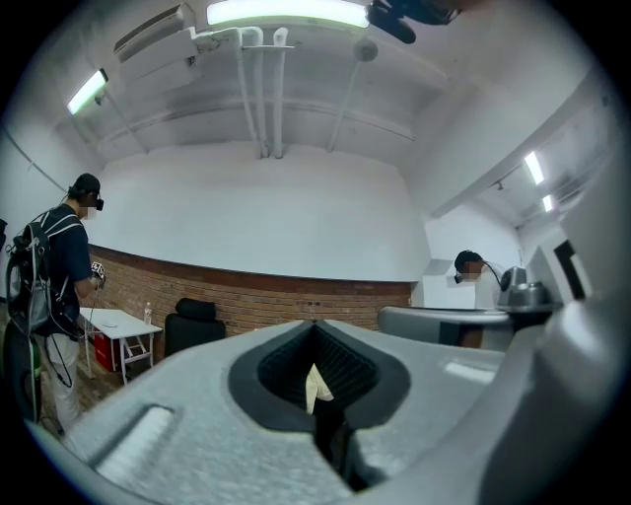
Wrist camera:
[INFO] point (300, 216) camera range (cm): 141.2
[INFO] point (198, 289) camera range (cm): 118.2
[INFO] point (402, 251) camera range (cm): 149.7
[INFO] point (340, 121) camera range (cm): 135.5
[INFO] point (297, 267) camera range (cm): 127.1
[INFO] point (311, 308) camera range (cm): 131.1
